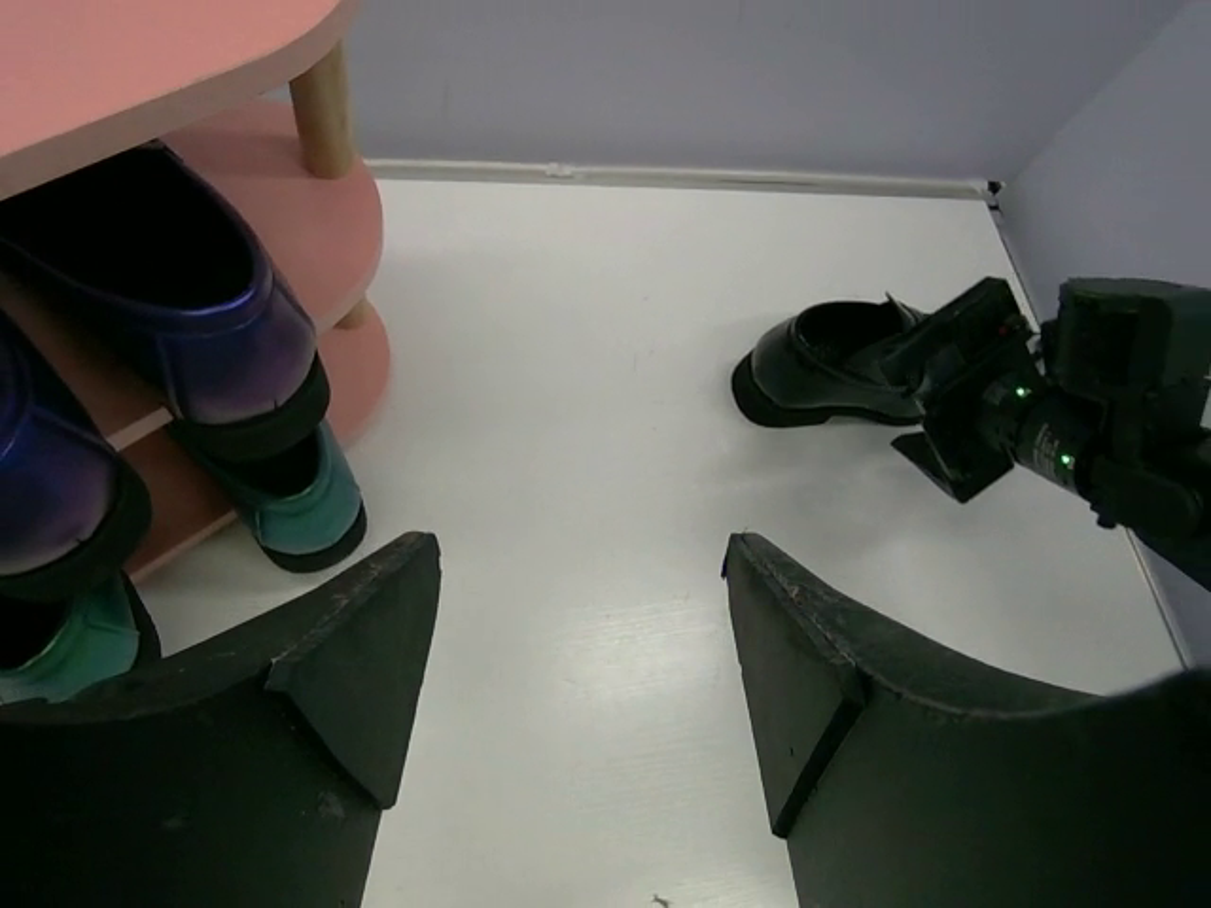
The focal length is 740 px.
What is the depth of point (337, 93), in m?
0.382
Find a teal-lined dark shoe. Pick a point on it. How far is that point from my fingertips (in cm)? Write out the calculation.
Where the fingertips would meet: pixel (581, 545), depth ≈ 14.9 cm
Teal-lined dark shoe: pixel (296, 500), depth ≈ 43.2 cm
Forward = object depth − fingertip depth = 43.2 − 14.9 = 28.3 cm
Right of the fingertips ≈ -17.9 cm
Down from the fingertips ≈ 0.5 cm
Distance = √(forward² + right² + down²) = √(28.3² + (-17.9)² + 0.5²) = 33.5 cm
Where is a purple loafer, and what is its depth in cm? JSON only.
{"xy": [72, 500], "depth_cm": 28.8}
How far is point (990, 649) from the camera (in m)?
0.638
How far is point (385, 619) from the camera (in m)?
0.115
